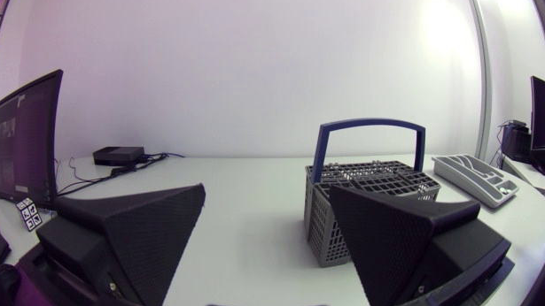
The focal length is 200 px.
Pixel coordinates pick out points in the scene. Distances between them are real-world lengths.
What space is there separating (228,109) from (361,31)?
661 millimetres

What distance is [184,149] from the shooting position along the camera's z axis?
2.636ft

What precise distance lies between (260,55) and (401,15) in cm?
73.9

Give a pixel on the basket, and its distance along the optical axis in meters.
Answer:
(324, 227), 0.255 meters

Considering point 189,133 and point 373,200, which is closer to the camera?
point 373,200

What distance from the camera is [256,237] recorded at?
13.69 inches

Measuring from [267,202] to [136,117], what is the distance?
0.716 metres

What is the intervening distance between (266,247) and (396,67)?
0.896 metres

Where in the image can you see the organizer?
(475,172)

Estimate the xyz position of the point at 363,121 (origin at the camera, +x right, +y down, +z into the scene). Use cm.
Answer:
(13.3, -4.4, 26.8)

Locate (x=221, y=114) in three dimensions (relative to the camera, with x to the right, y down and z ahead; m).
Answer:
(-0.204, -0.152, 0.770)

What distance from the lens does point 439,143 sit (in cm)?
84.9

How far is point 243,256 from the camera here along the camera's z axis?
0.977ft

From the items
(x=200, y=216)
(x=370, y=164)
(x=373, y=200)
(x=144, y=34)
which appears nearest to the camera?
(x=373, y=200)

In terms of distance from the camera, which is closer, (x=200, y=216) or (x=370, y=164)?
(x=370, y=164)

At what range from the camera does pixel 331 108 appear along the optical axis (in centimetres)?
77.9

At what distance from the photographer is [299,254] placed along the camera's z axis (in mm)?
302

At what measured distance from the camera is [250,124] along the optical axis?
2.579ft

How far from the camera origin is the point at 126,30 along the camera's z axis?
2.045 feet
